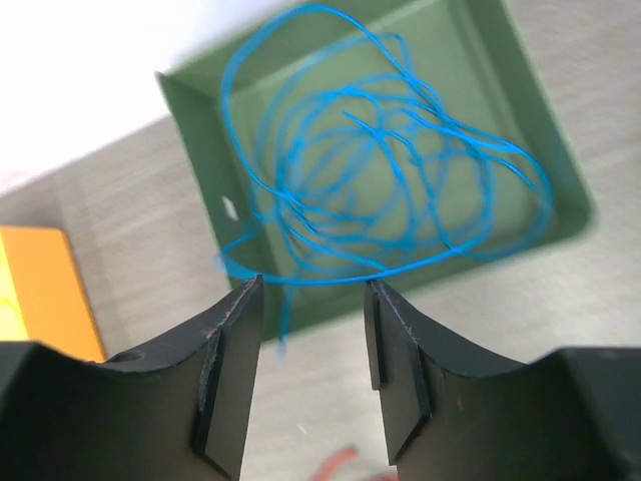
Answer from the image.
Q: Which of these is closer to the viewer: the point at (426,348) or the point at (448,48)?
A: The point at (426,348).
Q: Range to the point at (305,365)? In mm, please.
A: About 286 millimetres.
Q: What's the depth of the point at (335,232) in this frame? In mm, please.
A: About 278 millimetres.
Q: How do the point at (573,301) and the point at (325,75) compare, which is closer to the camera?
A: The point at (573,301).
